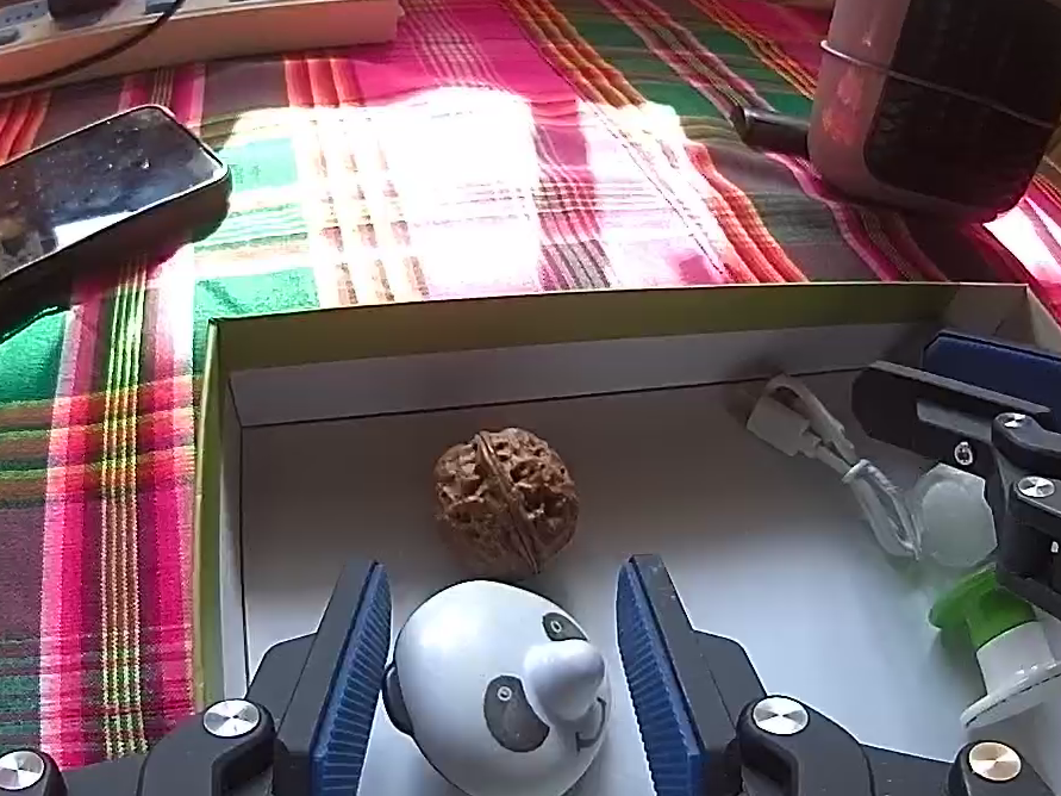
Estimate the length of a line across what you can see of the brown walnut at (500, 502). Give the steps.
True span ≈ 2.7 cm
Opposite edges: (436, 508), (576, 496)
Span in the image = √((576 - 436)² + (508 - 496)²) = 141 px
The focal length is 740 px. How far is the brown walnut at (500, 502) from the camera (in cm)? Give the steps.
Depth = focal length × true span / span in the image = 740 × 2.7 / 141 = 14.2 cm
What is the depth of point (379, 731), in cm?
12.5
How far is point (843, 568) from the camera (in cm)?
16.0
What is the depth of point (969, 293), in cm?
19.0
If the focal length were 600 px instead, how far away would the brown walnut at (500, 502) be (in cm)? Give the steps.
Depth = focal length × true span / span in the image = 600 × 2.7 / 141 = 11.5 cm
